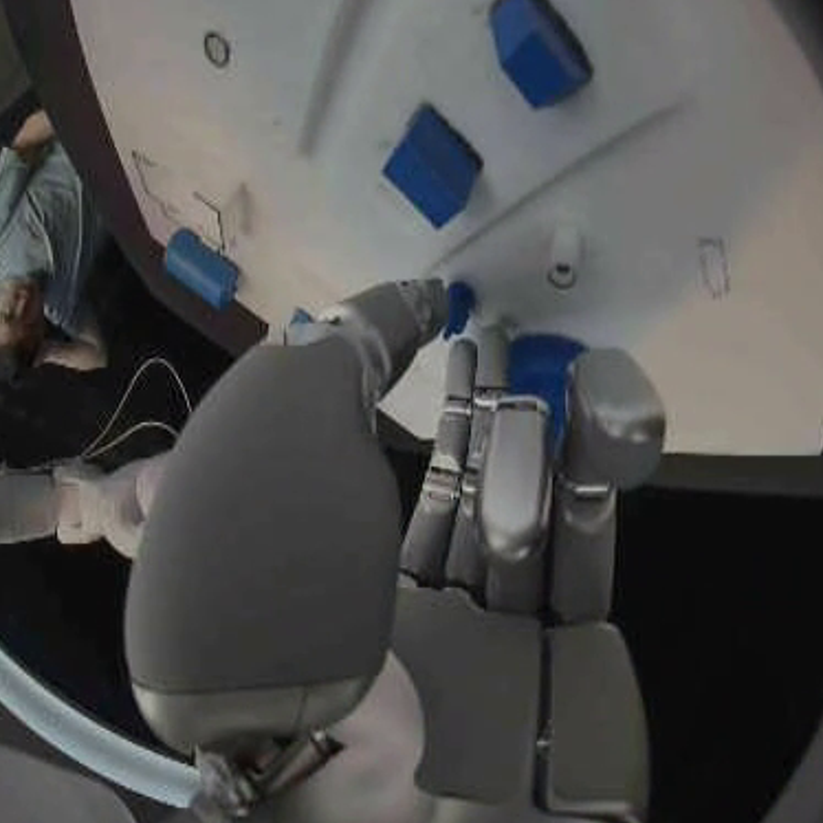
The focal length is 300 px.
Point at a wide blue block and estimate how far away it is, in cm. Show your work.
Location: (432, 163)
Edge pixels: (403, 136), (466, 198)
Apparent size = √((466 - 403)² + (198 - 136)²) = 88 px
Actual size ≈ 2.0 cm
Distance = focal length · actual size / apparent size = 300 · 2.0 / 88 = 6.8 cm
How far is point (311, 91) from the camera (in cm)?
7.3
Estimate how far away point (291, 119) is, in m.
0.085
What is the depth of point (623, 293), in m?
0.083
